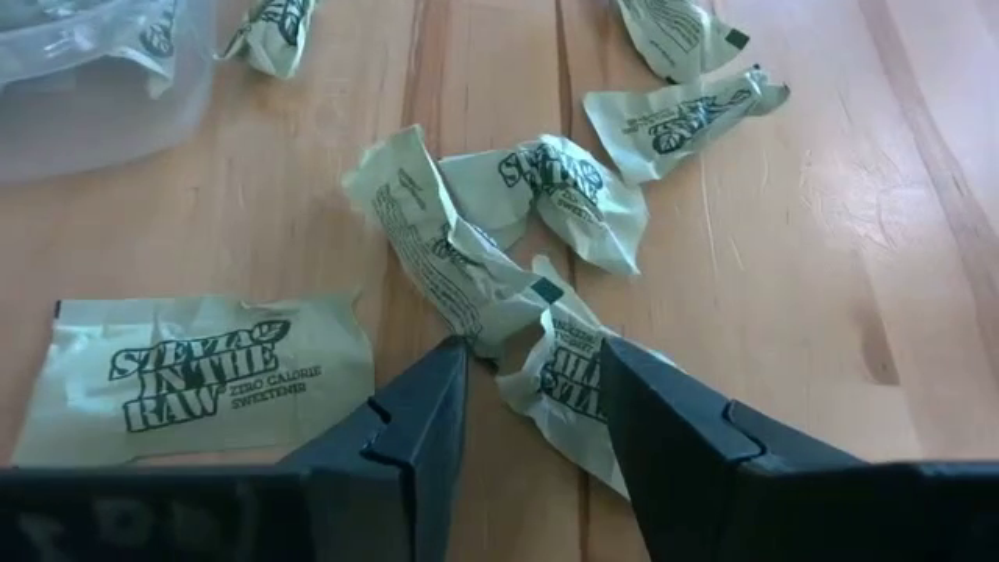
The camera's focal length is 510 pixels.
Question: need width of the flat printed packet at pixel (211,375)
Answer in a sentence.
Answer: The real width of the flat printed packet at pixel (211,375) is roughly 3.1 cm.

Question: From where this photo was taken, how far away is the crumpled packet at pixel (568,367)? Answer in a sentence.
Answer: Measured from the camera, the crumpled packet at pixel (568,367) is 10.9 cm away.

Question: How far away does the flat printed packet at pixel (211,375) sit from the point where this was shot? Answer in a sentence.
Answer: From the lens, the flat printed packet at pixel (211,375) is about 9.9 cm away.

